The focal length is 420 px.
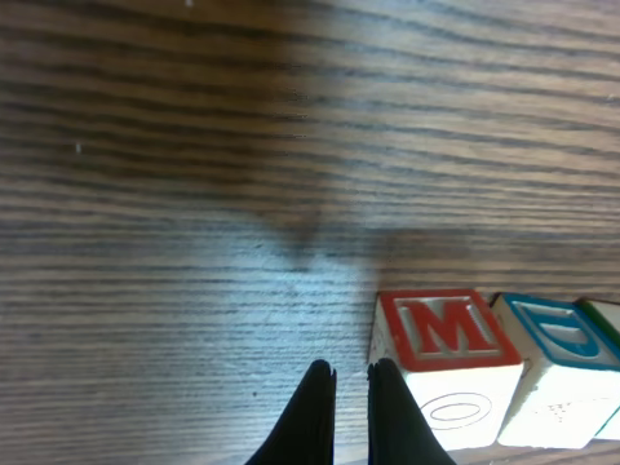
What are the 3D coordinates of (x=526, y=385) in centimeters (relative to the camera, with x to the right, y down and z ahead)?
(5.5, 3.9, 10.2)

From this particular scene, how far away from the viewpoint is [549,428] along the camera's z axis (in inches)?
4.24

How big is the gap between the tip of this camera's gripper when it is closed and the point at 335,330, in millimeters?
29

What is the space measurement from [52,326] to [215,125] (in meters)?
0.071

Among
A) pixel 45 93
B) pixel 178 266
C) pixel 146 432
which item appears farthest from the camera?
pixel 146 432

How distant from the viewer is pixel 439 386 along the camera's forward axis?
9.6 centimetres

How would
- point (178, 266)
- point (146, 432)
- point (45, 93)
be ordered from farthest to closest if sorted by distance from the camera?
point (146, 432), point (178, 266), point (45, 93)

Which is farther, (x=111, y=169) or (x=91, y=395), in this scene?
(x=91, y=395)

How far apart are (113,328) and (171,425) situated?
0.042 meters

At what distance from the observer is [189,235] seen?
105 millimetres

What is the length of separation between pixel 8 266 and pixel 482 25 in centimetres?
12.2

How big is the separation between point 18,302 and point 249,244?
2.35 inches

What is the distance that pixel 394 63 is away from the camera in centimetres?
8.9

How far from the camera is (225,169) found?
0.098 meters

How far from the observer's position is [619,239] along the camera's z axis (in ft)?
0.379

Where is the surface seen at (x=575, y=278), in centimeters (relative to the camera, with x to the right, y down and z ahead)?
(8.1, 1.4, 12.1)

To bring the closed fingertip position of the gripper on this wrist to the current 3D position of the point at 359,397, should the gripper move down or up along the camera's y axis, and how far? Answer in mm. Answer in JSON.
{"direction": "down", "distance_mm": 21}

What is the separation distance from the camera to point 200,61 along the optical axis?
0.086m

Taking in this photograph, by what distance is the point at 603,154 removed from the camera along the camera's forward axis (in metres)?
0.102

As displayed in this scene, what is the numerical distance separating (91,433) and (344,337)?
0.281 ft

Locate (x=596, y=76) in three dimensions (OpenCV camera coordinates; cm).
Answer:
(6.7, -3.7, 9.2)

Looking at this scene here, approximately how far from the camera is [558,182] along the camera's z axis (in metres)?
0.105

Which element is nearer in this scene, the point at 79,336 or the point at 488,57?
the point at 488,57

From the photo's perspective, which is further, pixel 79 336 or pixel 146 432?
pixel 146 432

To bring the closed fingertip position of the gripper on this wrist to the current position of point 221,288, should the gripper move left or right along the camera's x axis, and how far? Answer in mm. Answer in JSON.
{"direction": "left", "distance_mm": 31}

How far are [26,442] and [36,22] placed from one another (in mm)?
123

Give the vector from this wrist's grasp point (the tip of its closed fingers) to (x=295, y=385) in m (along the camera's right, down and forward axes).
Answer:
(-0.012, 0.015, 0.039)
